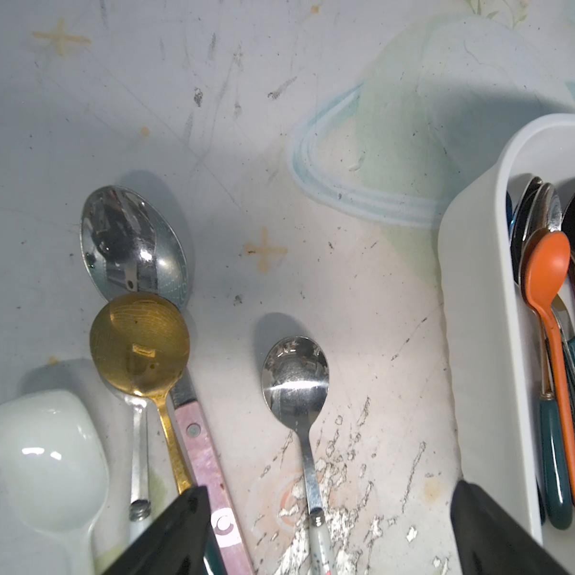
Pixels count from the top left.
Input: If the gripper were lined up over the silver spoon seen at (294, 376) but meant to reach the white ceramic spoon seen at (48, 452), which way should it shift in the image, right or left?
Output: left
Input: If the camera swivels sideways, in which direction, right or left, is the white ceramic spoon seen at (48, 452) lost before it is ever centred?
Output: right
